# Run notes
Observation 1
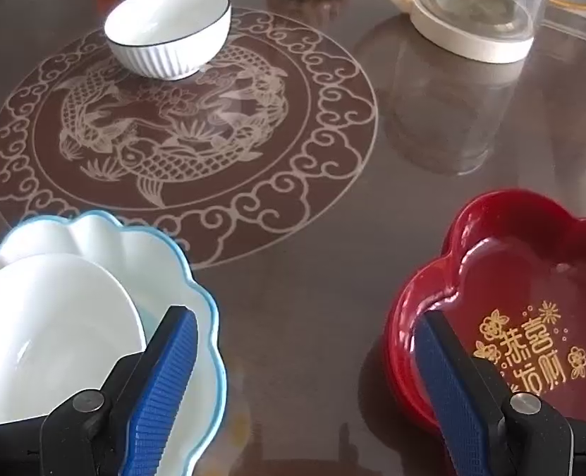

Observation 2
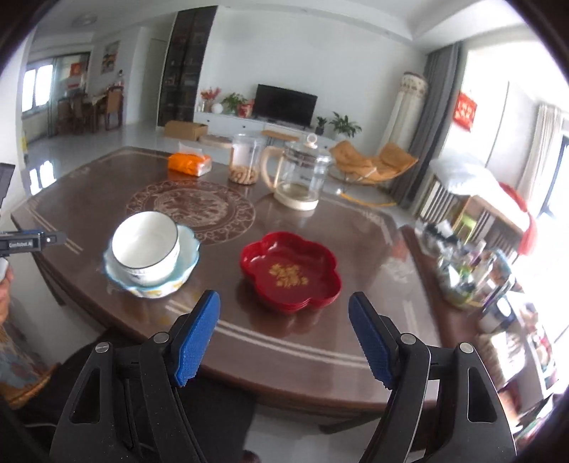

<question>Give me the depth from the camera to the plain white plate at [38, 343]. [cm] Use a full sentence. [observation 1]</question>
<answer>Measured from the camera, the plain white plate at [38, 343] is 19.9 centimeters away.</answer>
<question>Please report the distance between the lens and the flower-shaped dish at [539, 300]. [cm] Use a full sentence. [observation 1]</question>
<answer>The photo places the flower-shaped dish at [539, 300] at a depth of 22.5 centimeters.</answer>
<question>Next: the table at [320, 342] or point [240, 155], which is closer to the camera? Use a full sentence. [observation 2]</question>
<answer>For the table at [320, 342] versus point [240, 155], closer to the camera is the table at [320, 342].</answer>
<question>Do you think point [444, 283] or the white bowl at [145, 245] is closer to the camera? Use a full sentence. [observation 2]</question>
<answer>Of point [444, 283] and the white bowl at [145, 245], nearest the camera position is the white bowl at [145, 245].</answer>
